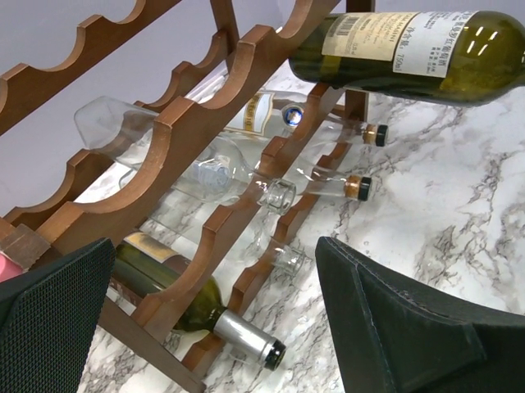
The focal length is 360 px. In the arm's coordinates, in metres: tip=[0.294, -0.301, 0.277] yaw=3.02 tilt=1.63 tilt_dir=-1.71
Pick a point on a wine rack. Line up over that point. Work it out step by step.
Wine rack: pixel (45, 229)
Spot straight below the gripper: below the picture
Offset right in the picture ≈ -0.084 m
Offset up in the picture ≈ 0.021 m
Picture right, in the arm's axes = (cos(yaw), sin(yaw)) = (cos(3.02), sin(3.02)) = (-0.993, 0.121)
Picture up, in the arm's axes = (-sin(yaw), cos(yaw)) = (-0.121, -0.993)
Move = offset right × picture right + offset up × picture up = -0.084 × (-0.993, 0.121) + 0.021 × (-0.121, -0.993) = (0.081, -0.031) m
New position = tip + move = (0.294, -0.301) + (0.081, -0.031) = (0.375, -0.332) m
Distance to move = √(0.081² + (-0.031)²) = 0.087 m
Lined up already (within 0.02 m)? 0.087 ≥ 0.02, so no
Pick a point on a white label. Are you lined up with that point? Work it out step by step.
White label: pixel (426, 42)
Spot straight below the gripper: below the picture
Offset right in the picture ≈ 0.167 m
Offset up in the picture ≈ 0.201 m
Picture right, in the arm's axes = (cos(yaw), sin(yaw)) = (cos(3.02), sin(3.02)) = (-0.993, 0.121)
Picture up, in the arm's axes = (-sin(yaw), cos(yaw)) = (-0.121, -0.993)
Move = offset right × picture right + offset up × picture up = 0.167 × (-0.993, 0.121) + 0.201 × (-0.121, -0.993) = (-0.190, -0.179) m
New position = tip + move = (0.294, -0.301) + (-0.190, -0.179) = (0.104, -0.480) m
Distance to move = √((-0.190)² + (-0.179)²) = 0.261 m
Lined up (within 0.02 m)? 0.261 ≥ 0.02, so no
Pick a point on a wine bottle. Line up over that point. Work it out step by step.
Wine bottle: pixel (441, 57)
Spot straight below the gripper: below the picture
Offset right in the picture ≈ 0.174 m
Offset up in the picture ≈ 0.185 m
Picture right, in the arm's axes = (cos(yaw), sin(yaw)) = (cos(3.02), sin(3.02)) = (-0.993, 0.121)
Picture up, in the arm's axes = (-sin(yaw), cos(yaw)) = (-0.121, -0.993)
Move = offset right × picture right + offset up × picture up = 0.174 × (-0.993, 0.121) + 0.185 × (-0.121, -0.993) = (-0.195, -0.163) m
New position = tip + move = (0.294, -0.301) + (-0.195, -0.163) = (0.099, -0.464) m
Distance to move = √((-0.195)² + (-0.163)²) = 0.254 m
Lined up already (within 0.02 m)? 0.254 ≥ 0.02, so no
